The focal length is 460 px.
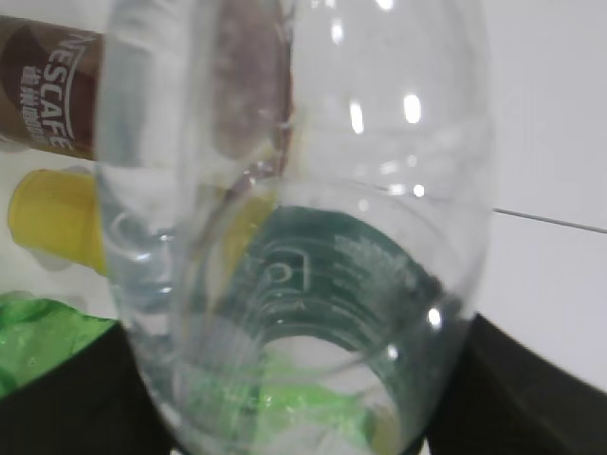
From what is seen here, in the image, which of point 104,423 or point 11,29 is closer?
point 104,423

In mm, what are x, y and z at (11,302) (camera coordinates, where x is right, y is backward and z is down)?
(-160, -256, 50)

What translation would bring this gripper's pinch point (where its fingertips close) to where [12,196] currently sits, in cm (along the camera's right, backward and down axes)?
(-15.4, -12.8, -3.3)

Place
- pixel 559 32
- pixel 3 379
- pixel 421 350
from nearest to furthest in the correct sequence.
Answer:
pixel 421 350 < pixel 3 379 < pixel 559 32

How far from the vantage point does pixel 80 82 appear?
180 millimetres

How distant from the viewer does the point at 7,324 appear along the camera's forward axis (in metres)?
0.24

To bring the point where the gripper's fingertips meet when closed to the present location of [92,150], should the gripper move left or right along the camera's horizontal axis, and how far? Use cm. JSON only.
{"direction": "left", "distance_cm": 8.8}

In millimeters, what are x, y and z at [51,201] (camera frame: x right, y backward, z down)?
(-138, -254, -5)

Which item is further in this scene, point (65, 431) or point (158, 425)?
point (158, 425)

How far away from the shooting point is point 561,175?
437mm

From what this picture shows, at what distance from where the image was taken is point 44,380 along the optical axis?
0.07m

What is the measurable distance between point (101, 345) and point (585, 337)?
50.1 centimetres

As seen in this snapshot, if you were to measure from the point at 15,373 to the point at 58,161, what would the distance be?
0.390 ft

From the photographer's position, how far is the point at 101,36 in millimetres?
192

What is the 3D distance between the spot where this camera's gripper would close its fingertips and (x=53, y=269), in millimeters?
225

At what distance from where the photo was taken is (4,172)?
0.796 feet

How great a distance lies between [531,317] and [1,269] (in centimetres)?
44.2

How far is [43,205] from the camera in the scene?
0.830 ft

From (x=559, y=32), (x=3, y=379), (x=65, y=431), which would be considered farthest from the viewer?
(x=559, y=32)

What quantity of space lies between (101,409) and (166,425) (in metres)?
0.03

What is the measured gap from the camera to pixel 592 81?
42.3 centimetres

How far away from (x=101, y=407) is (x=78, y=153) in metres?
0.16

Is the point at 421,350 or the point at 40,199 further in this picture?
the point at 40,199

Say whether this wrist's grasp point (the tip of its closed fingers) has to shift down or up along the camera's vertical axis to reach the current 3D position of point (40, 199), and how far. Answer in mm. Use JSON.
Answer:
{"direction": "up", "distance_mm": 31}

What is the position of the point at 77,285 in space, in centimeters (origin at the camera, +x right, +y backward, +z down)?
(-15.1, -31.0, 5.0)

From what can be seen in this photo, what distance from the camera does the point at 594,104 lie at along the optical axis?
426 millimetres

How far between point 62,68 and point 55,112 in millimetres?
17
